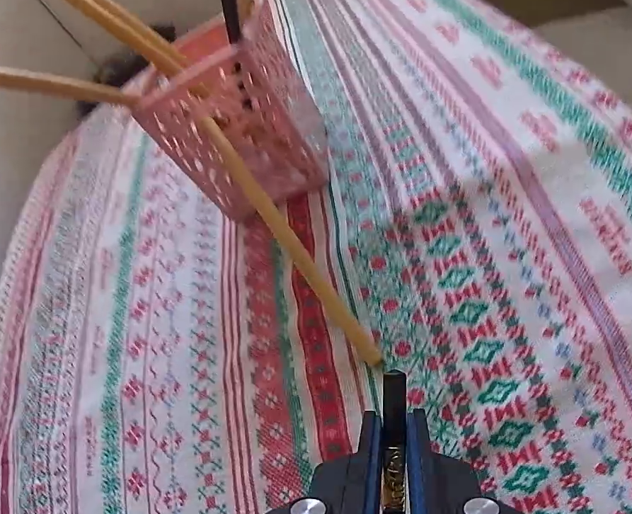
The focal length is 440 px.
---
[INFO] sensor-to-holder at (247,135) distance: 23.2 cm
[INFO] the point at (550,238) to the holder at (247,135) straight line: 16.2 cm
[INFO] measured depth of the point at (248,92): 21.8 cm
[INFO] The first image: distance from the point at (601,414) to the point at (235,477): 15.2 cm
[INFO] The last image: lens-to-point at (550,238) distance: 16.4 cm
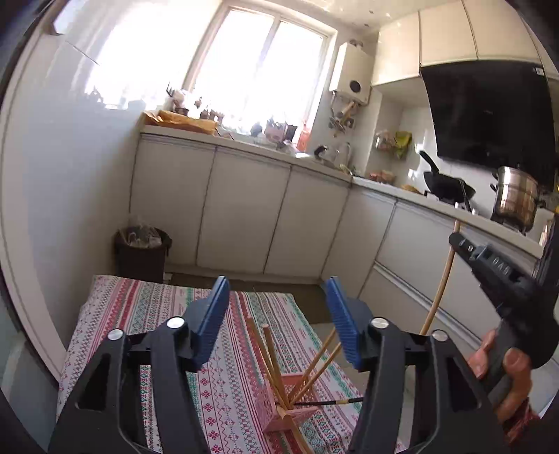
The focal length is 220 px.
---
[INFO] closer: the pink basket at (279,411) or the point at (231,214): The pink basket at (279,411)
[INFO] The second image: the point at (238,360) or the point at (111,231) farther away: The point at (111,231)
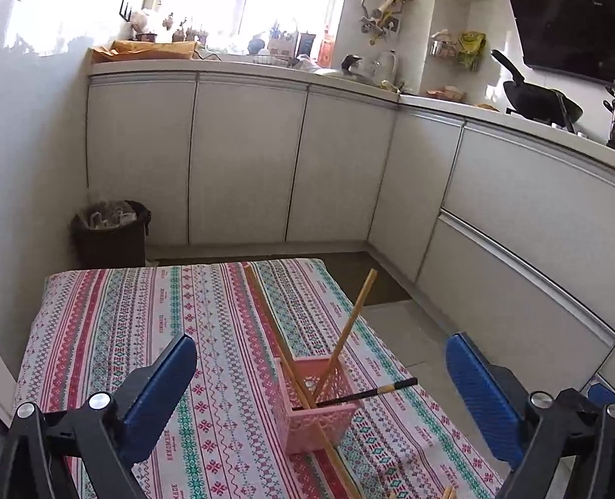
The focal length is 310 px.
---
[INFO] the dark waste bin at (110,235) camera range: 74.8 cm
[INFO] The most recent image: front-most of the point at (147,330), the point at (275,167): The point at (147,330)
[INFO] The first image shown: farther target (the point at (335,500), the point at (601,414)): The point at (601,414)
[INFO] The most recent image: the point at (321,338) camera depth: 48.6 cm
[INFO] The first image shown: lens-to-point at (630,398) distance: 11.5 cm
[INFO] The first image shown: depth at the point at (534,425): 12.8 cm
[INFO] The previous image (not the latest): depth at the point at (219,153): 95.4 cm
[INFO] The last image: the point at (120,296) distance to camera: 47.1 cm
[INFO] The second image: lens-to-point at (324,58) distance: 148.0 cm
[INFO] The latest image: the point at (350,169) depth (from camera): 121.4 cm
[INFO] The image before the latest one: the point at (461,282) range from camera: 54.3 cm
